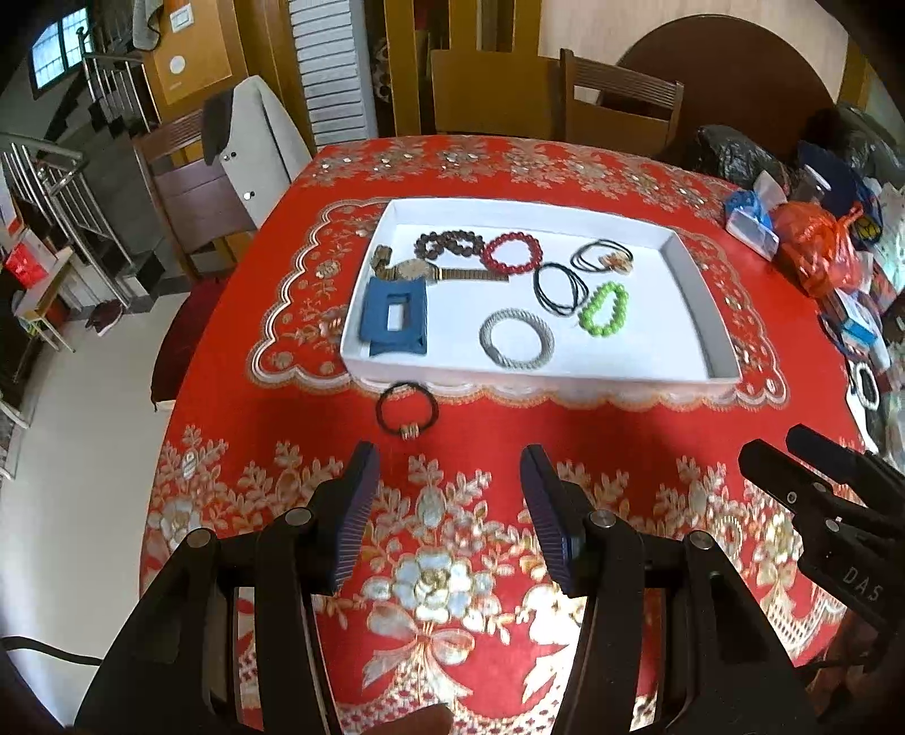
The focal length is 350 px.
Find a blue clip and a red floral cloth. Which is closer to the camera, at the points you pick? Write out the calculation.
Blue clip: at (382, 294), depth ~ 27.7 cm
Red floral cloth: at (451, 606), depth ~ 18.3 cm
Depths: 18.3 < 27.7
Closer: red floral cloth
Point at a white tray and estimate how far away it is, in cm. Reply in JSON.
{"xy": [673, 345], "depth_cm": 28.1}
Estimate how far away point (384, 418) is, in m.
0.252
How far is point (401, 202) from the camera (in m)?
0.345
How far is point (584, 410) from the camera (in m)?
0.251
